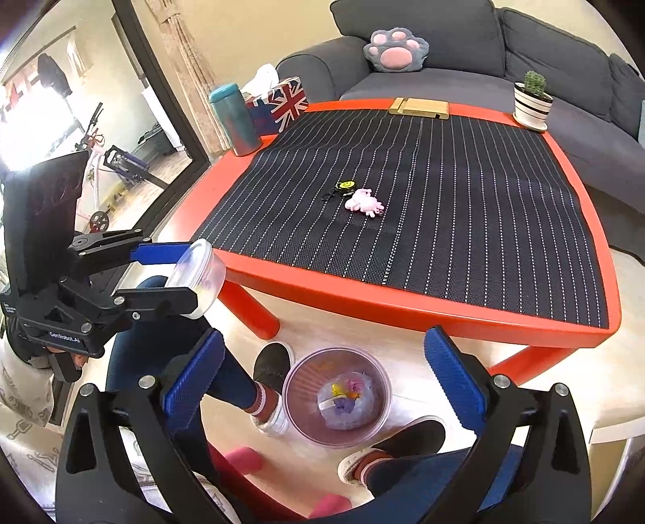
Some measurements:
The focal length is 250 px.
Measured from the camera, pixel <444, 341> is 91 mm away.
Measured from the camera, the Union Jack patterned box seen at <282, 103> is 482 mm away.
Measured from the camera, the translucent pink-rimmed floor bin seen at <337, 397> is 557 mm away.
